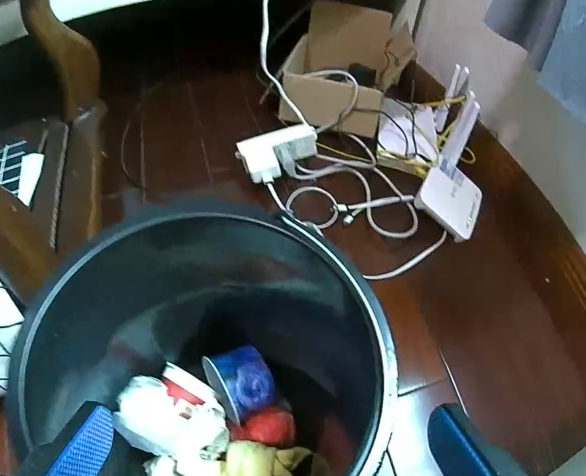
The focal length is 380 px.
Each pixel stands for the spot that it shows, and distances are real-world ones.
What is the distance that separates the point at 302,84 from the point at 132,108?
39.3 centimetres

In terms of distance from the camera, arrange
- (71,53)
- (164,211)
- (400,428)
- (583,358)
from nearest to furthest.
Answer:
(164,211)
(400,428)
(583,358)
(71,53)

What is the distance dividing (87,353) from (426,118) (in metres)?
0.776

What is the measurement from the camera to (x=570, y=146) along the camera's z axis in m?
0.516

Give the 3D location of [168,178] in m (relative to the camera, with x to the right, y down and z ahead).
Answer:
(-0.216, -0.110, 0.635)

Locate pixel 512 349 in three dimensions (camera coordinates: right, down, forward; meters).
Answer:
(0.337, 0.156, 0.483)

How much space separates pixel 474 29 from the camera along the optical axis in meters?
0.654

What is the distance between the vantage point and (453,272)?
21.94 inches

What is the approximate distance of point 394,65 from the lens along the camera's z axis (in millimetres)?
695

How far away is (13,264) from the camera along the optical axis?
215 mm

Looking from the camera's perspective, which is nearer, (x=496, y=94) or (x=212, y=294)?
(x=212, y=294)

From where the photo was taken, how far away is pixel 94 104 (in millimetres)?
632

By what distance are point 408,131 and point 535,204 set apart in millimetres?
293

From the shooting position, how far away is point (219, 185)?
628mm

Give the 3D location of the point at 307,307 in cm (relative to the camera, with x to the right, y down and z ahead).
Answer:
(1.1, 5.4, 29.1)

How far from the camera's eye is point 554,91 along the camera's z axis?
1.182ft

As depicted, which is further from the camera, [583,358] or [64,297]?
[583,358]

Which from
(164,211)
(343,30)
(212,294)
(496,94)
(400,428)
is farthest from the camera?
(343,30)

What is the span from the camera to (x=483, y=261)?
579mm

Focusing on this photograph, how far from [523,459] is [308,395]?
341 mm

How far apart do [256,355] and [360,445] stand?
208 mm

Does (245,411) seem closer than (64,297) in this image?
No

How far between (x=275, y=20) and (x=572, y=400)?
1019mm
